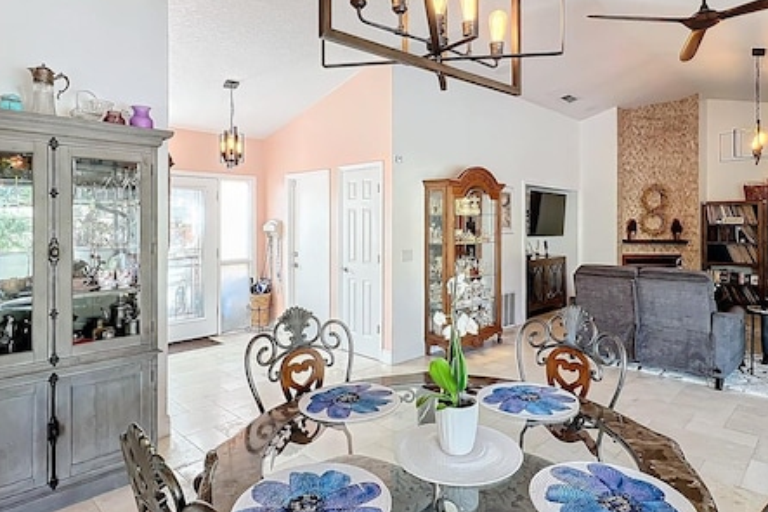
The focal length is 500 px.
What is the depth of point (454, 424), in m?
1.530
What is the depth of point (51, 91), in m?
2.715
